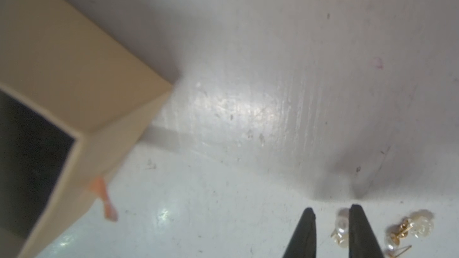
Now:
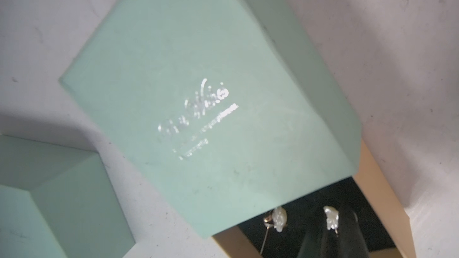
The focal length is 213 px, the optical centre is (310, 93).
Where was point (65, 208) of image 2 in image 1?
out of view
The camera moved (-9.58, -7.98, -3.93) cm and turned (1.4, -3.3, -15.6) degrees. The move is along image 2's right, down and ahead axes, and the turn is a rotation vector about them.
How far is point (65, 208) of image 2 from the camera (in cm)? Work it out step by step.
In image 1: out of view, so can't triangulate
Depth: about 13.7 cm
